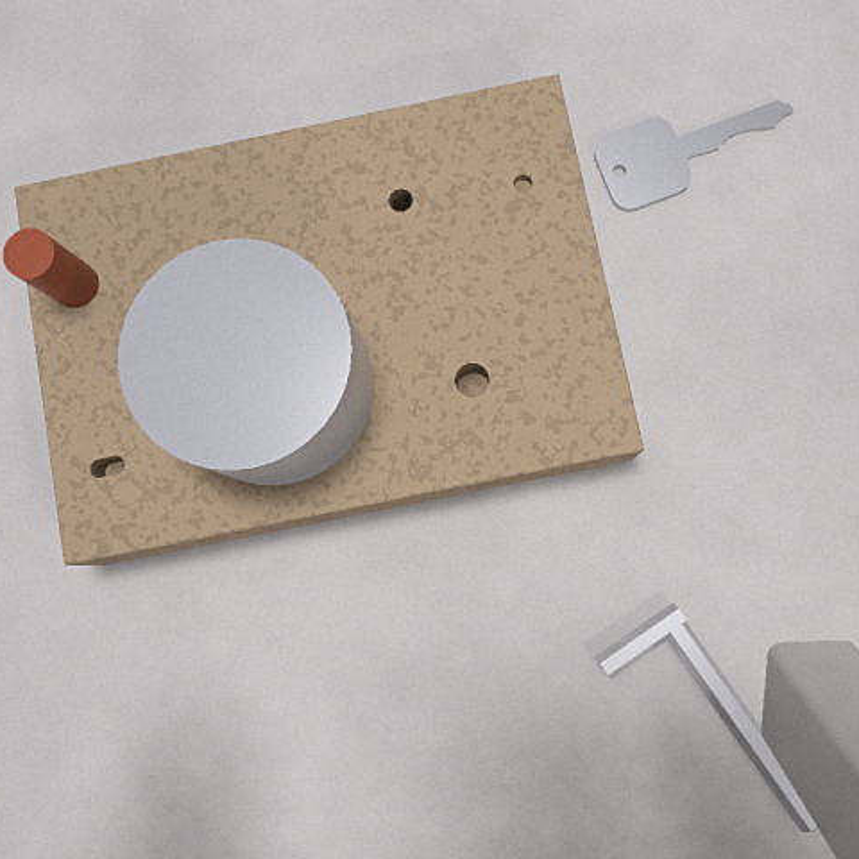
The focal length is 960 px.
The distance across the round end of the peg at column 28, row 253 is 13 mm.
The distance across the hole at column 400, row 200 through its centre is 6 mm.
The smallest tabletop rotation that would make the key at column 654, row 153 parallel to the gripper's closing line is 19°.
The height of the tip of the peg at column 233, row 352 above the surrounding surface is 39 mm.
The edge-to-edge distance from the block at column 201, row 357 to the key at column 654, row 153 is 8 mm.
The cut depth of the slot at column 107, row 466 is 10 mm.
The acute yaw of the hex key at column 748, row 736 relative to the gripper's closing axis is 57°.
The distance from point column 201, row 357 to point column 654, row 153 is 142 mm.
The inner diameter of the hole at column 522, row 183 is 5 mm.
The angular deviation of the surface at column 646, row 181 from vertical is 90°.
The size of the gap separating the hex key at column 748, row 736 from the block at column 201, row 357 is 39 mm.
